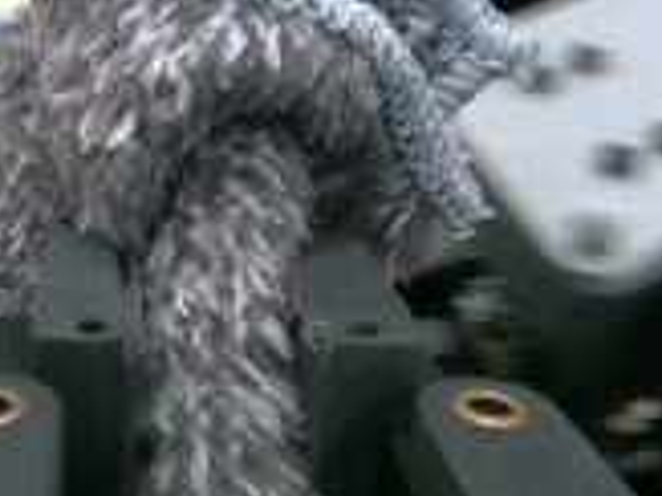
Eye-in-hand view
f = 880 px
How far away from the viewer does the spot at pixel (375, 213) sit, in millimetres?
The spot at pixel (375, 213) sits about 124mm away.
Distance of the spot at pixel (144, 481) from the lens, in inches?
Its depth is about 3in.
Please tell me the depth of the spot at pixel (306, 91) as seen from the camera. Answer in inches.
The spot at pixel (306, 91) sits about 4in away.
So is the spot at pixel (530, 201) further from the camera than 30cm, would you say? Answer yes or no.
No.
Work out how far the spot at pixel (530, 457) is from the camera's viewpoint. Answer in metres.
Close to 0.08m.
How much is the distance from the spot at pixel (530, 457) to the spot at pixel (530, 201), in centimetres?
That's roughly 6cm.
